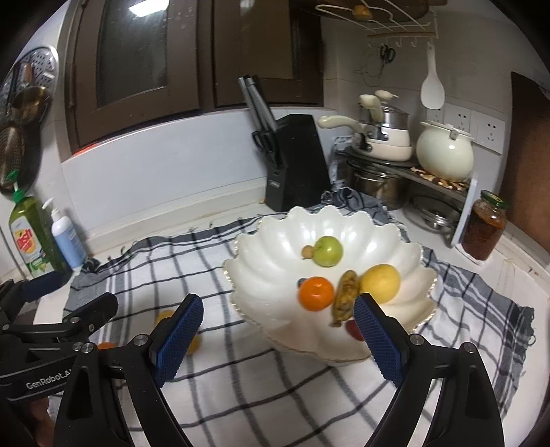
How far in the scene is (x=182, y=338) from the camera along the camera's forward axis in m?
0.081

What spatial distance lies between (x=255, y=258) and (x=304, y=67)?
23.62 inches

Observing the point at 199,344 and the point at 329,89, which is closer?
the point at 199,344

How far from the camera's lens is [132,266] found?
1.167ft

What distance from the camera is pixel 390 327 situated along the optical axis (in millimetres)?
76

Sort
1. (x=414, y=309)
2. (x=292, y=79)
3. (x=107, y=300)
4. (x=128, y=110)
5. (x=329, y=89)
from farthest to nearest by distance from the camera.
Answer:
(x=329, y=89) → (x=292, y=79) → (x=128, y=110) → (x=414, y=309) → (x=107, y=300)

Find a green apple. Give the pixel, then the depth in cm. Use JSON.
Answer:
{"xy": [328, 251], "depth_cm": 31.6}

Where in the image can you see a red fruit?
(354, 330)

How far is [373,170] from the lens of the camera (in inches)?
18.85

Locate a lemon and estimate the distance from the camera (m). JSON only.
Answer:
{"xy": [380, 283], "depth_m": 0.241}

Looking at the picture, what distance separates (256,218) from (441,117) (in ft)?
1.950

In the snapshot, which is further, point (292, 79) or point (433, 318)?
point (292, 79)

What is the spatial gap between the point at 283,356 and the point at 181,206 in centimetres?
40.8

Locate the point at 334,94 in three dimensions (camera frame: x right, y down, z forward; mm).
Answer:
(178, -453, 546)

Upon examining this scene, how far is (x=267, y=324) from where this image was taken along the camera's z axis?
9.12 inches

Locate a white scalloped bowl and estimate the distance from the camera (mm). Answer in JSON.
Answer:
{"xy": [275, 248], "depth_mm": 351}

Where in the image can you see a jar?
[485, 227]

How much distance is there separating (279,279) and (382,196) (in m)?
0.359

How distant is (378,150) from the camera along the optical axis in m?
0.450

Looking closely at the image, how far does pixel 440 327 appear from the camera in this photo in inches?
8.64

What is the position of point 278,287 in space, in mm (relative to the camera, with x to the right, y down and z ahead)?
(1, 75, 306)

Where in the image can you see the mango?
[164, 313]

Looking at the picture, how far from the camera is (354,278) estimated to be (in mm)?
278
